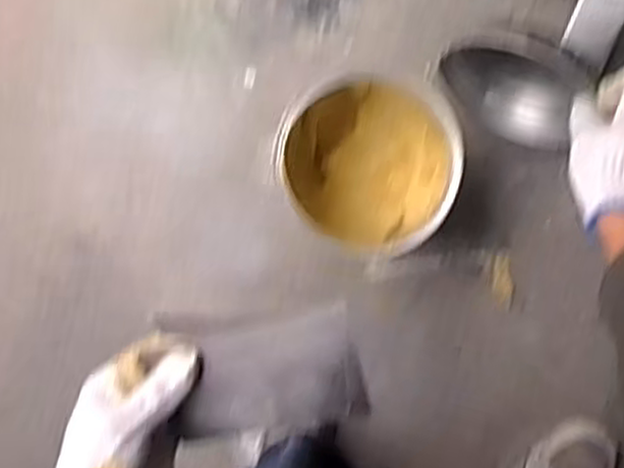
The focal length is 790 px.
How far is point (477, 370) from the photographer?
0.794m

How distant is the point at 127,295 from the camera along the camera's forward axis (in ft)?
2.637

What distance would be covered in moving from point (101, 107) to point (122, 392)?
388 mm

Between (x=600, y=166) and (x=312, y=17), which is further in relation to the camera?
(x=312, y=17)

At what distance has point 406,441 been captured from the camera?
802 mm

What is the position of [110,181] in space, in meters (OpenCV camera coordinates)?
(-0.204, -0.053, 0.800)

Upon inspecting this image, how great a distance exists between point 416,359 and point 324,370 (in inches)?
13.12

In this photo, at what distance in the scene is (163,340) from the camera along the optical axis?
0.507 m

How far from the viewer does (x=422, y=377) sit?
79.6 centimetres

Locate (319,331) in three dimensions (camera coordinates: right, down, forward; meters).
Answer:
(0.004, 0.059, 0.478)

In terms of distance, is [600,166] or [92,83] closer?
[600,166]

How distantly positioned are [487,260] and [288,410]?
0.364m

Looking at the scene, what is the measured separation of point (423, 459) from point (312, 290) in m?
0.205

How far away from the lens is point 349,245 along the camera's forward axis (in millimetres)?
788

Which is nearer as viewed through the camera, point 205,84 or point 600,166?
point 600,166

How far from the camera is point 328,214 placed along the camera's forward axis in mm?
778

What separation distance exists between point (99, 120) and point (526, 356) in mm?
492

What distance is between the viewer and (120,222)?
803 mm

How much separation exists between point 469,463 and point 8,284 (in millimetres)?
497

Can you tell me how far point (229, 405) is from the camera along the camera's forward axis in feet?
1.663

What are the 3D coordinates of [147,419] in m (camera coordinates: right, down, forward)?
(-0.099, 0.112, 0.480)
